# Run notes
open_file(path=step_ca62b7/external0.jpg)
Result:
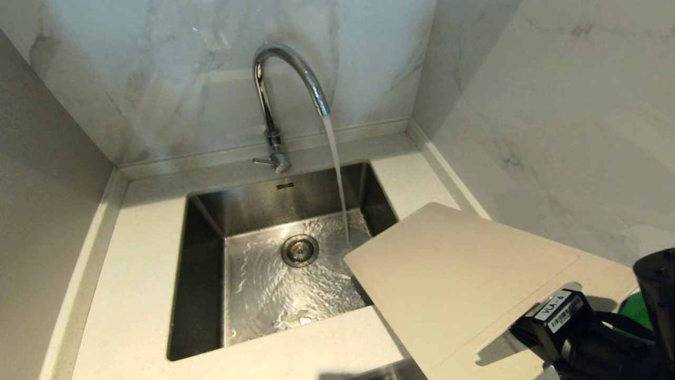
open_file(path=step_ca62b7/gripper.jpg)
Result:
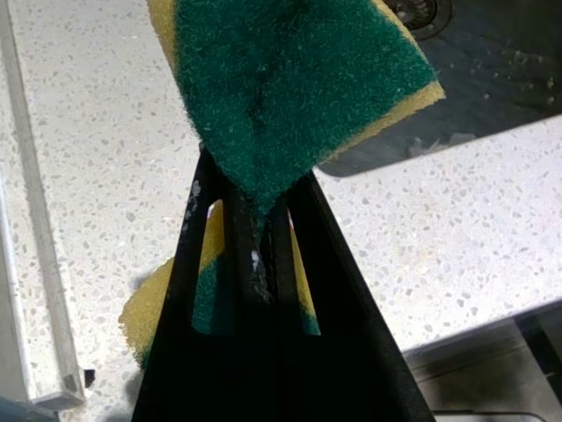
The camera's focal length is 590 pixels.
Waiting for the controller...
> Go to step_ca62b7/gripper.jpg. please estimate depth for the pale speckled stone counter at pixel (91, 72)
It's roughly 32 centimetres from the lens.
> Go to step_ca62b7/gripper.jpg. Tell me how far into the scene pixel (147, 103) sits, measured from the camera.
32 centimetres.
